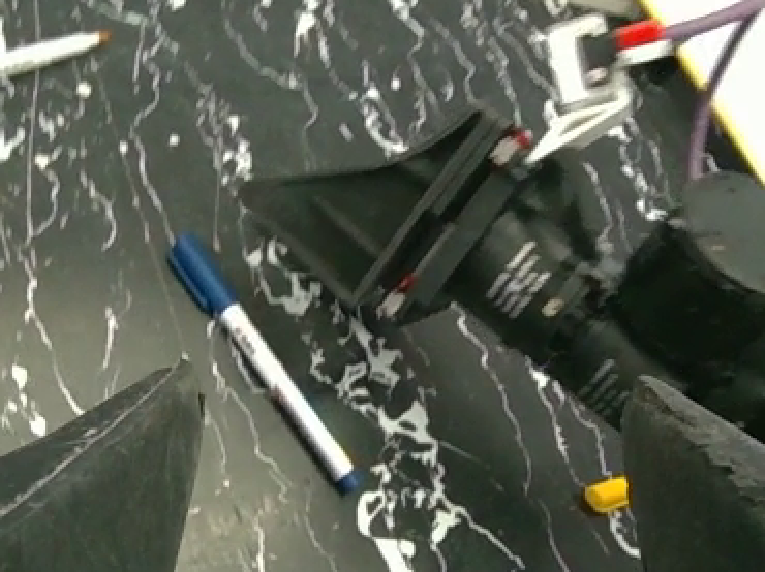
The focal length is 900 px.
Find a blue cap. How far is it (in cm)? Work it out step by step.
Location: (193, 263)
Endpoints: (176, 237), (220, 310)
Apparent span = √((220 − 176)² + (310 − 237)²) = 85 px
True span ≈ 3.9 cm
Depth = focal length × true span ÷ apparent span = 900 × 3.9 ÷ 85 = 41.3 cm
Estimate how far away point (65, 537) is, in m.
0.094
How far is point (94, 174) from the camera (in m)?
0.419
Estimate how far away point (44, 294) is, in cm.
38.0
